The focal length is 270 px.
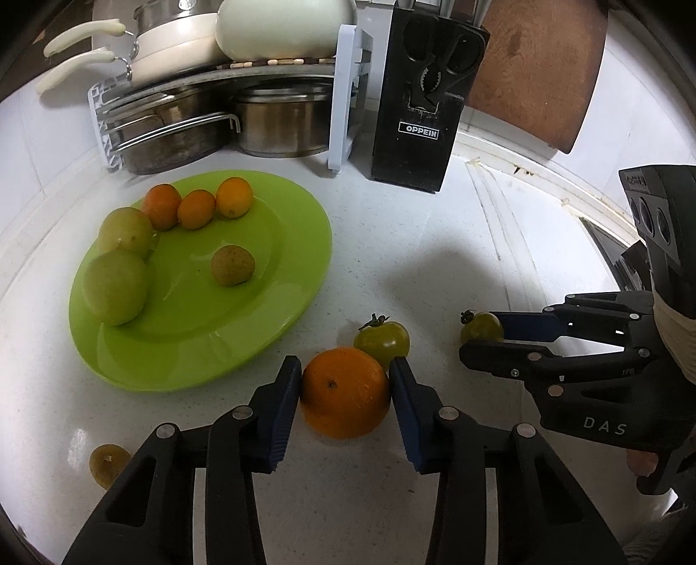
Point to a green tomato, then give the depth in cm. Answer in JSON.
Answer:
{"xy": [385, 341], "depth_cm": 13.0}

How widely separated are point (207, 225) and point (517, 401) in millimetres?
269

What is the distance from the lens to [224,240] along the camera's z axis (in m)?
0.191

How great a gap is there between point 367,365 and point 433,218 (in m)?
0.186

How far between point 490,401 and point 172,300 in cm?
21.4

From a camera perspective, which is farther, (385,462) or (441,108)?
(441,108)

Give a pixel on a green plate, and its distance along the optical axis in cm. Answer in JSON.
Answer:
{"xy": [279, 278], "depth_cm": 16.4}

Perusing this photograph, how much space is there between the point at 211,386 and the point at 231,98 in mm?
345

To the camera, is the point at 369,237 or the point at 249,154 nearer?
the point at 369,237

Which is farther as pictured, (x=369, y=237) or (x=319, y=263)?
(x=369, y=237)

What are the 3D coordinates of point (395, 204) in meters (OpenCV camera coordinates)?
(0.050, -0.091, 0.253)

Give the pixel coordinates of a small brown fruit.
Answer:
(107, 465)

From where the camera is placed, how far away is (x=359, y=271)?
0.625 feet

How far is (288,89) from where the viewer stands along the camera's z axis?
22.6cm

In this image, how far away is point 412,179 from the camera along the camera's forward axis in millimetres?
267

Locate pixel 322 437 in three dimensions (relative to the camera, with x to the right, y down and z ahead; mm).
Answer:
(-11, 71, 119)

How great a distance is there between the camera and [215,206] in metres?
0.195

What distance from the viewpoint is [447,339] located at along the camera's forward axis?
162mm

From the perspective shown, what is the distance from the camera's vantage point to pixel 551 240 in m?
0.263

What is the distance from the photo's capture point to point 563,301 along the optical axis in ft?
0.648

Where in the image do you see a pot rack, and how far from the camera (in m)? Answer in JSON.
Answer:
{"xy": [206, 119], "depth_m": 0.238}

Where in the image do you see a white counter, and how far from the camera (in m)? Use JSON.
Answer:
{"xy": [435, 261], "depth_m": 0.206}

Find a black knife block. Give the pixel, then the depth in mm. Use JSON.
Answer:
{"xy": [418, 109], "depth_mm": 213}
